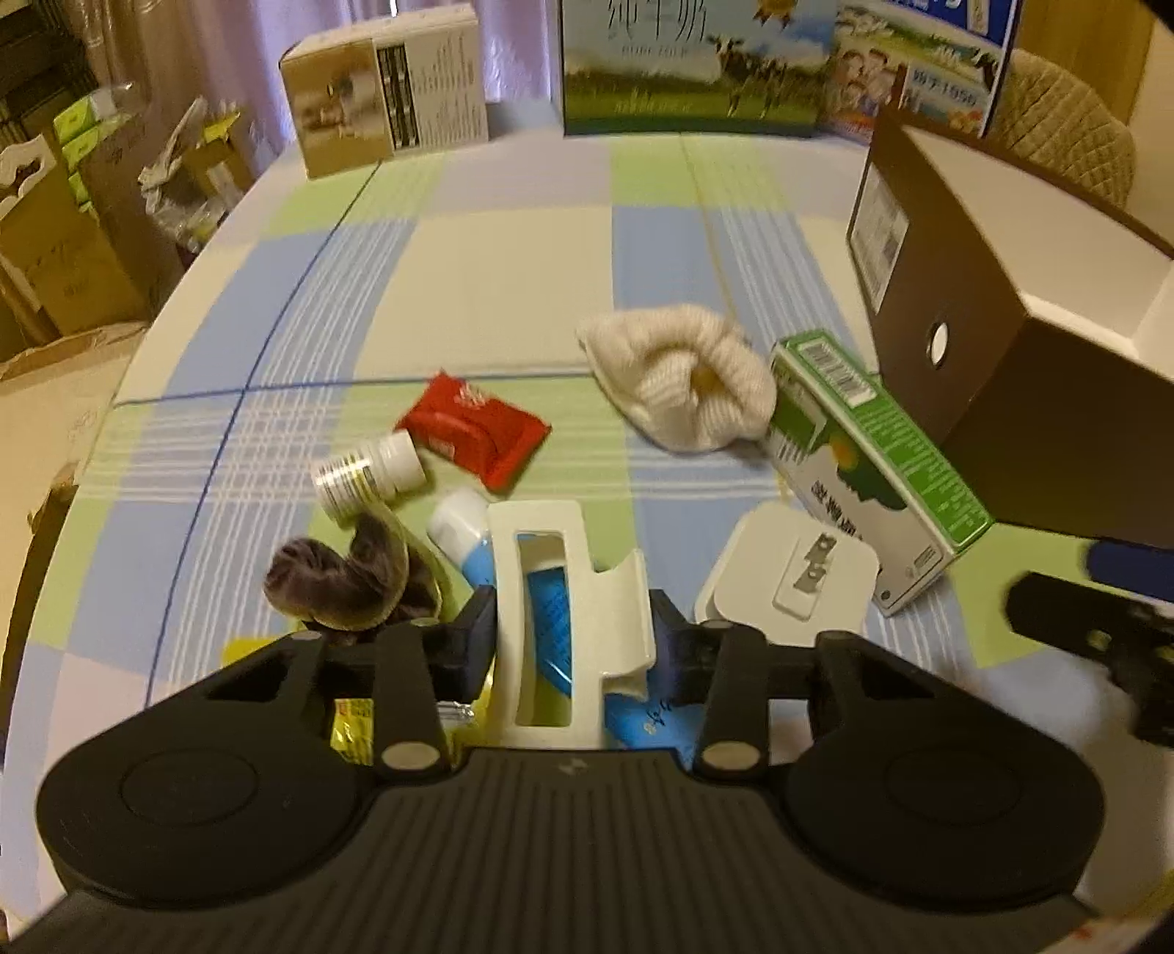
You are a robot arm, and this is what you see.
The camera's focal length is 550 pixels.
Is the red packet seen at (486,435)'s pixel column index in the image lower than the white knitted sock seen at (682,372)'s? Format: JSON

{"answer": "yes"}

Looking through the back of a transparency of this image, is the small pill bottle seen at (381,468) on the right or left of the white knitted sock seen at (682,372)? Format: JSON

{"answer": "right"}

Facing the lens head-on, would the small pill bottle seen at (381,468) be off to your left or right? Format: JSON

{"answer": "right"}

